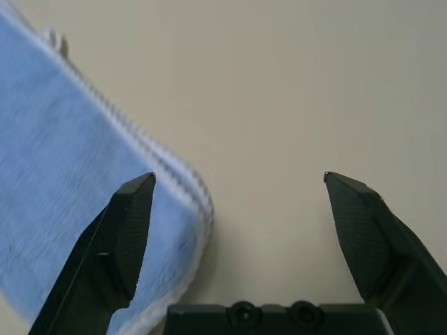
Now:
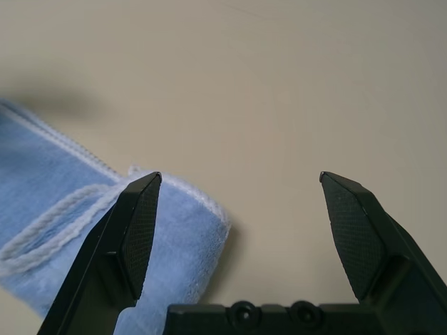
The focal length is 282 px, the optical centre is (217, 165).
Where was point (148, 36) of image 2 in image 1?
out of view
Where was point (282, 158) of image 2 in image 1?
[273, 98]
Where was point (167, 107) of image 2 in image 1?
[149, 16]
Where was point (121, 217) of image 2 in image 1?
on the gripper
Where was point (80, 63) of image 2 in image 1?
out of view
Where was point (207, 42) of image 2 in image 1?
out of view
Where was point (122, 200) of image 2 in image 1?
on the gripper
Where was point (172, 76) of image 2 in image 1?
out of view
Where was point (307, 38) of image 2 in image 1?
out of view
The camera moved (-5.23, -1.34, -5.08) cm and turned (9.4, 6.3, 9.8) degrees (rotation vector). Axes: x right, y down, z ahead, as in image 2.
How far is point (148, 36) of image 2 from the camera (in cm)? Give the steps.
Match in image 1: out of view, so can't triangulate
Estimated depth: about 36.1 cm
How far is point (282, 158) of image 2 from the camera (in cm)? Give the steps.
Match in image 1: (273, 98)
Lens distortion: small
Corrected for the turn = (273, 98) rotated by (-9.4, -6.3, -9.8) degrees = (233, 140)
Disparity in x = 233 - 282 = -49 px
Pixels from centre = 233 - 217 = 16 px
Depth = (focal length * move right - pixels from centre * move ahead) / disparity = (282 * (-5.23) - 16 * (-5.08)) / (-49) = (-1474.86 - (-81.28)) / (-49) = -1393.58 / (-49) = 28.4 cm
